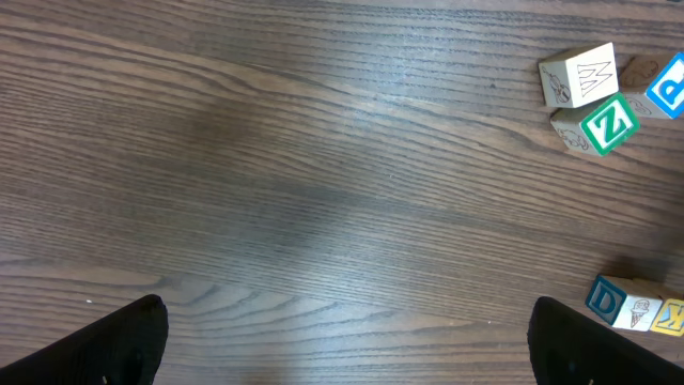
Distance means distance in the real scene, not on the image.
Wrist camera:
### What distance separates the point at [335, 340] from the point at [639, 243]?
About 260 mm.

### What's the camera's distance to the point at [577, 104]?
About 212 mm.

### Give the 3D distance separating the point at [650, 129] and the point at [577, 104].
About 90 mm.

### Compute the depth of the point at [639, 243] in camera coordinates.
About 278 mm.

### From where this photo was taken, how far away is the point at [335, 340]?
About 287 mm.

### what is distance of the point at [650, 129] to the camera
About 251 mm.

